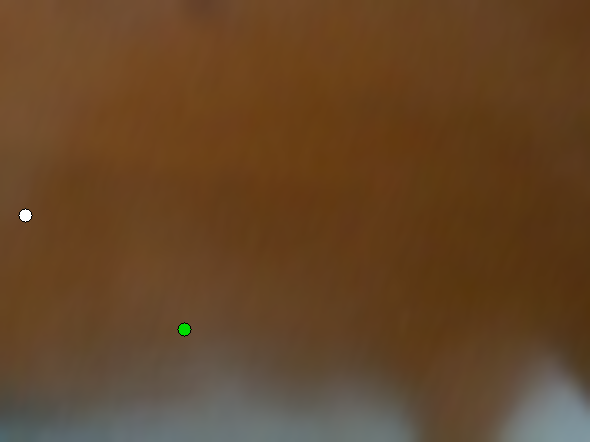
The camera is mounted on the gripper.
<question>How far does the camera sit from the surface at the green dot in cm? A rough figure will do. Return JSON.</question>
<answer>{"value_cm": 6}</answer>
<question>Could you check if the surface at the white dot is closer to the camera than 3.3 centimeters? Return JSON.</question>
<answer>{"value": false}</answer>
